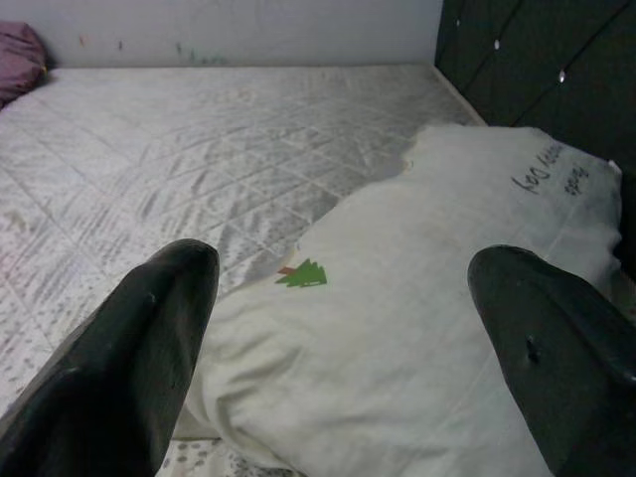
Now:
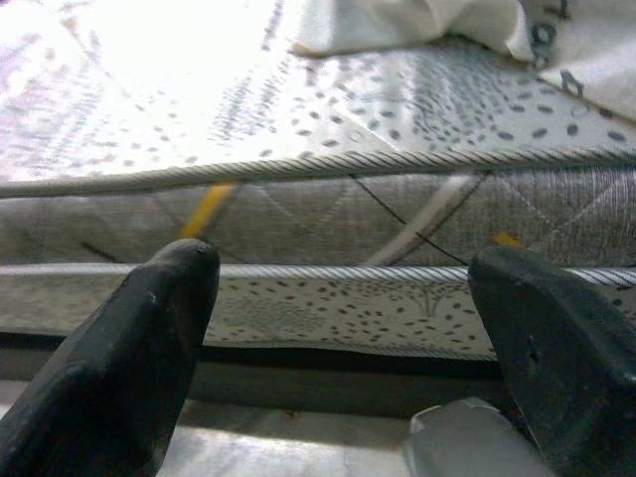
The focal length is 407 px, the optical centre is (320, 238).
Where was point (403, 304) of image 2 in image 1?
out of view
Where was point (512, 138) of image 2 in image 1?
out of view
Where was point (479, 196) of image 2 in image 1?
out of view
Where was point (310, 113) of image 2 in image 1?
out of view
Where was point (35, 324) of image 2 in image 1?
out of view
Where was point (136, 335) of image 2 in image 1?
on the gripper
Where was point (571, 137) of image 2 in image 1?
out of view
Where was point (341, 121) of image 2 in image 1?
out of view
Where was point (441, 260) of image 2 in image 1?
out of view
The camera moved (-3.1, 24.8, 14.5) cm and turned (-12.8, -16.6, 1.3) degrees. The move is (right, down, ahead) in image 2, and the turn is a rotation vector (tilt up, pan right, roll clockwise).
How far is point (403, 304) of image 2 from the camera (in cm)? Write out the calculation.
In image 1: out of view, so can't triangulate
Depth by eye ≈ 28.3 cm
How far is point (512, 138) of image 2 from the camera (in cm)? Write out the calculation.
In image 1: out of view, so can't triangulate
Depth by eye ≈ 20.5 cm
